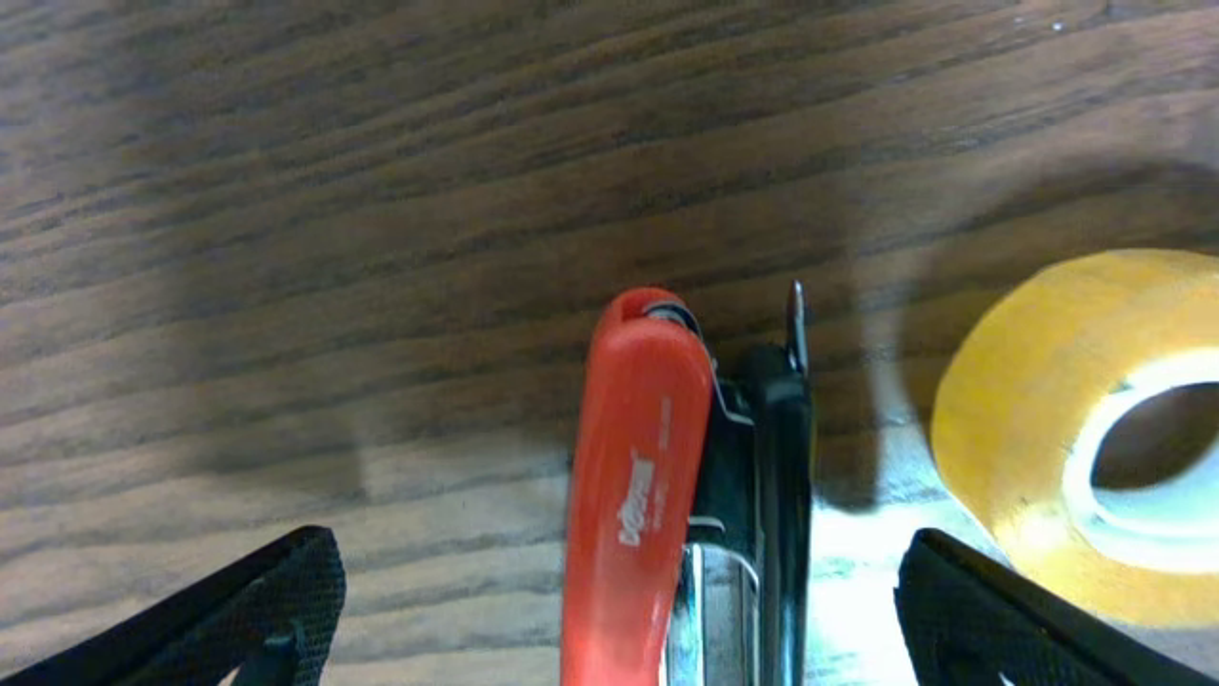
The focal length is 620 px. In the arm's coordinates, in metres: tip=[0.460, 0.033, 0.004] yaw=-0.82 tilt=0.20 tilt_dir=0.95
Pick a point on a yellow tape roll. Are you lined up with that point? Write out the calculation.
Yellow tape roll: pixel (1098, 336)
Going straight down, the gripper lands at: (608, 563)
Error right in the image: about 0.062 m
Error up in the image: about 0.039 m
Image right, in the arm's axes = (cos(yaw), sin(yaw)) = (cos(-0.82), sin(-0.82)) = (0.682, -0.731)
Image up, in the arm's axes = (-sin(yaw), cos(yaw)) = (0.731, 0.682)
Move = error right * image right + error up * image up = 0.062 * (0.682, -0.731) + 0.039 * (0.731, 0.682) = (0.071, -0.019) m
New position = tip + move = (0.460, 0.033) + (0.071, -0.019) = (0.531, 0.014) m
Distance to move = sqrt(0.071^2 + (-0.019)^2) = 0.073 m
Lined up (within 0.02 m)? 0.073 >= 0.02, so no
